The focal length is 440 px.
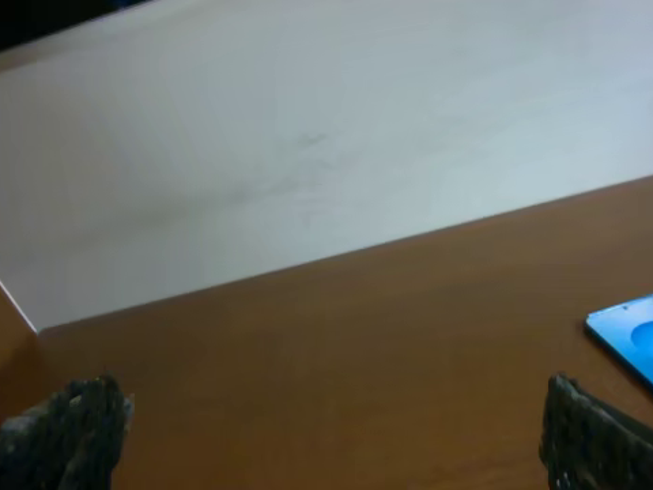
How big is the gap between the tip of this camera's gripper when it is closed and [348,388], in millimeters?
313

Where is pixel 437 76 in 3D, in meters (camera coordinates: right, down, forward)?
(0.140, -0.211, 0.550)

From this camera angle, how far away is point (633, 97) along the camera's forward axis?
54.7 centimetres

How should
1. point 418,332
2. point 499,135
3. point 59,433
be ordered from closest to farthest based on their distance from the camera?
point 59,433
point 418,332
point 499,135

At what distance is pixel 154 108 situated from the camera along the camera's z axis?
58.3 cm

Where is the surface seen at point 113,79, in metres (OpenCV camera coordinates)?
(-0.272, -0.211, 0.572)

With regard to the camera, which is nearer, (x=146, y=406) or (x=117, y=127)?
(x=146, y=406)

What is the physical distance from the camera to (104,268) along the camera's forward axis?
2.245 feet

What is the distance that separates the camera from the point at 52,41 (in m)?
0.56

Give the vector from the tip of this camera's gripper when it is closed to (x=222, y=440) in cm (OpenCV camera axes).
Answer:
(-9.2, 13.5, 28.8)

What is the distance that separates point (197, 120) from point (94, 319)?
366mm

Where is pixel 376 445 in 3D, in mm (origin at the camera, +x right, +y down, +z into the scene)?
(38, 151, 329)

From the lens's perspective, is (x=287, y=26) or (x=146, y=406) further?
(x=287, y=26)

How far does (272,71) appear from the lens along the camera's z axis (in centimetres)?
55.7

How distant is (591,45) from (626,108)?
0.317ft

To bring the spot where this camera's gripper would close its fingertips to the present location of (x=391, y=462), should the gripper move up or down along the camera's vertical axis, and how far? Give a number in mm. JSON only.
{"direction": "down", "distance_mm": 121}

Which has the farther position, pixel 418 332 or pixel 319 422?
pixel 418 332

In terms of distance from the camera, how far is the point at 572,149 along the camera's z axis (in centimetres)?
57.7

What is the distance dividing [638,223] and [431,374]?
0.32 m

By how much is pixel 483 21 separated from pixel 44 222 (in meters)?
0.66

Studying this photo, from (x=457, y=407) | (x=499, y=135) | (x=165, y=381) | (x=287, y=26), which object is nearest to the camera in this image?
(x=457, y=407)

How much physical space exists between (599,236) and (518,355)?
22.1 centimetres

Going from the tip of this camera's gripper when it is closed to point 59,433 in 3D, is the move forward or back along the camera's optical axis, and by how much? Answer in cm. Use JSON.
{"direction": "back", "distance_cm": 2.0}

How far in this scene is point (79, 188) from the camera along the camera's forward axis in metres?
0.63

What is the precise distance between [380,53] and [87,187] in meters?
0.44

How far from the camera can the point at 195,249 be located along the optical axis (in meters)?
0.66

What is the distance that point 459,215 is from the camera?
623mm
